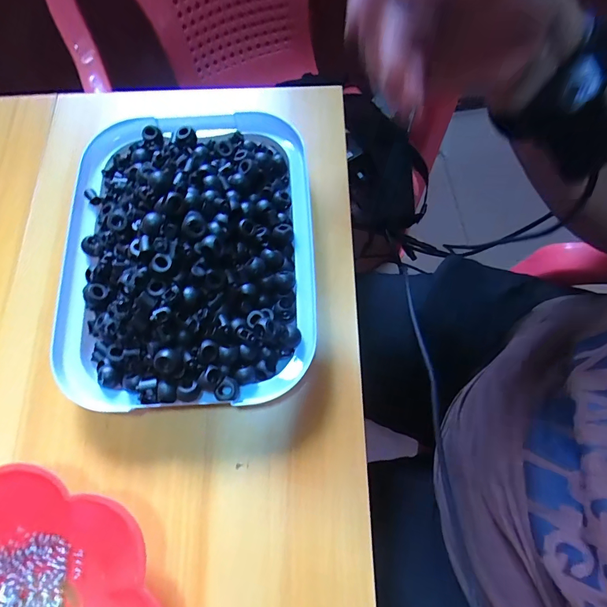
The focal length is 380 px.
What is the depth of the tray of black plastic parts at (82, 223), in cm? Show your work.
Edges: (158, 117), (158, 407)
True size ≈ 23.7 cm
Size in pixels = 407 − 117 = 290 px
Depth = focal length × true size / size in pixels = 380 × 23.7 / 290 = 31.1 cm
